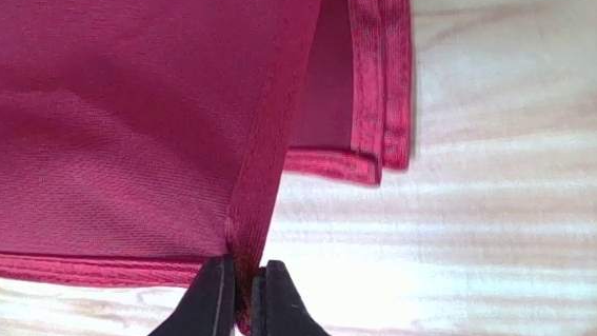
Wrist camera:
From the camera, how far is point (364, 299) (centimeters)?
25 centimeters
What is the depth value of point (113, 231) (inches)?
7 inches
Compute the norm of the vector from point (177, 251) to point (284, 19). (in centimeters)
6 centimeters
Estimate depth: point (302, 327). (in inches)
4 inches
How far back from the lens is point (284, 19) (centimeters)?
17 centimeters
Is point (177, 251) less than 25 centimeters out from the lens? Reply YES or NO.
YES
